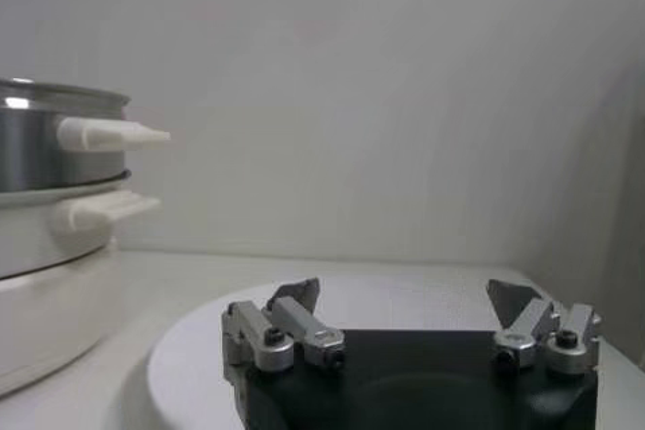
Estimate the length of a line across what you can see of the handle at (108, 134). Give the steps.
Physical span ≈ 8.9 cm
Edge pixels: (57, 134), (168, 134)
Span in pixels = 168 − 57 = 111 px
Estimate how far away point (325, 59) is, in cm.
66.9
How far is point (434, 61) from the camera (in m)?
0.691
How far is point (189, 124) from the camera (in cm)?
65.8
